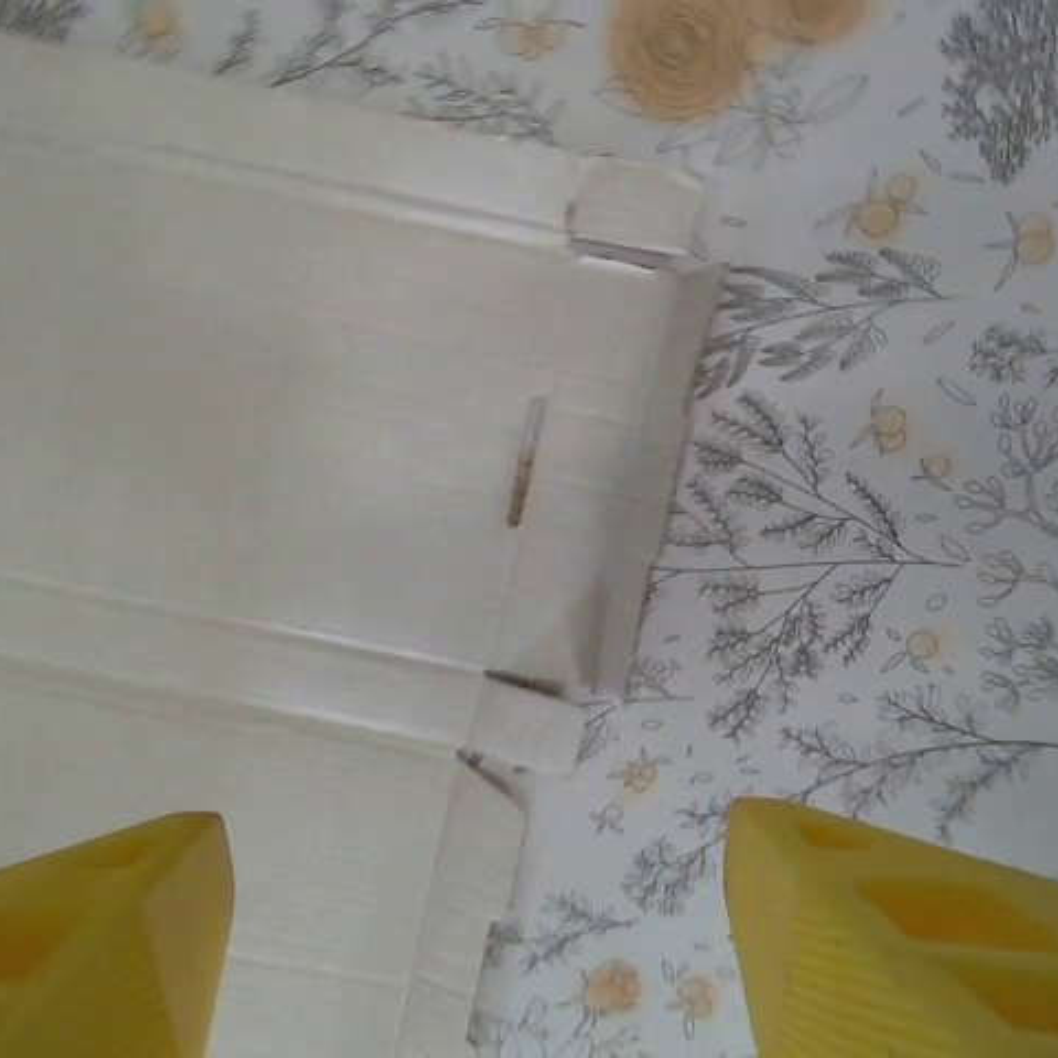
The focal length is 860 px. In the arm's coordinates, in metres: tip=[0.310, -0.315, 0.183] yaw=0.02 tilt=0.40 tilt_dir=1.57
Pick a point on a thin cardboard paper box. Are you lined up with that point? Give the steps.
Thin cardboard paper box: pixel (175, 505)
Going straight down, the gripper lands at: (462, 616)
Offset right in the image ~ -0.087 m
Offset up in the image ~ 0.035 m
Image right, in the arm's axes = (cos(yaw), sin(yaw)) = (cos(0.02), sin(0.02)) = (1.000, 0.020)
Image up, in the arm's axes = (-sin(yaw), cos(yaw)) = (-0.020, 1.000)
Move = offset right * image right + offset up * image up = -0.087 * (1.000, 0.020) + 0.035 * (-0.020, 1.000) = (-0.088, 0.033) m
Goal = tip + move = (0.310, -0.315) + (-0.088, 0.033) = (0.222, -0.282) m
Length of the move = sqrt((-0.088)**2 + 0.033**2) = 0.094 m
Lined up (within 0.02 m)? 0.094 >= 0.02, so no
